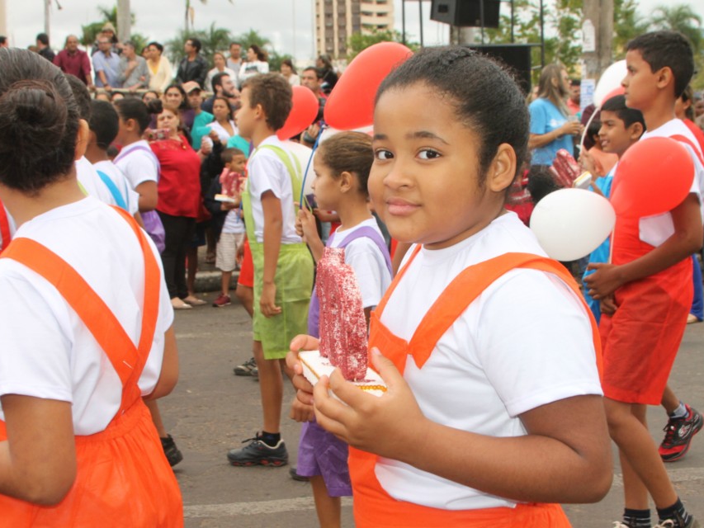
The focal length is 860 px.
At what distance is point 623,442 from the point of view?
347cm

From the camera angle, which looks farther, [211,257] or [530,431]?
[211,257]

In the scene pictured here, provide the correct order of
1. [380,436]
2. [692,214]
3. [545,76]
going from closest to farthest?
[380,436]
[692,214]
[545,76]

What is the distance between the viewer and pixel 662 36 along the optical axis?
12.3 feet

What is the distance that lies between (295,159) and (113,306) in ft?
11.3

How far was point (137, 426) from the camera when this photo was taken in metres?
1.96

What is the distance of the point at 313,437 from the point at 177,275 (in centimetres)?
582

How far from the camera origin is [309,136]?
9.16 m

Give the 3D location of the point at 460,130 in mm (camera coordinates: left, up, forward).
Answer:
(-194, 239, 1540)

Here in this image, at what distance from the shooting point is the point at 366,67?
12.0ft

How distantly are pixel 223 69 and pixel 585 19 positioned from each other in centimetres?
595

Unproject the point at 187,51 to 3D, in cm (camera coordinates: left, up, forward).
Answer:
(275, 356, 1429)

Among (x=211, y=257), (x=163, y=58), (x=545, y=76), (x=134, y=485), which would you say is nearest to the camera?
(x=134, y=485)

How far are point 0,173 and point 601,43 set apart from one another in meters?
13.6

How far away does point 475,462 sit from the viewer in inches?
56.6

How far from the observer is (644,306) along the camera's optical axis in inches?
142

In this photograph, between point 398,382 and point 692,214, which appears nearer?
point 398,382

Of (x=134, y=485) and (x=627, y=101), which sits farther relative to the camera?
(x=627, y=101)

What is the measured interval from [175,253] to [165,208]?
1.59 ft

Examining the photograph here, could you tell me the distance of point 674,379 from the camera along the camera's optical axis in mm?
6230

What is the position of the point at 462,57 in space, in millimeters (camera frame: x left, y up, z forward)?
(-210, 393, 1629)

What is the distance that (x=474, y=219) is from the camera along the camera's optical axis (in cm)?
161

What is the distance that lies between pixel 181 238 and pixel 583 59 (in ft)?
26.1
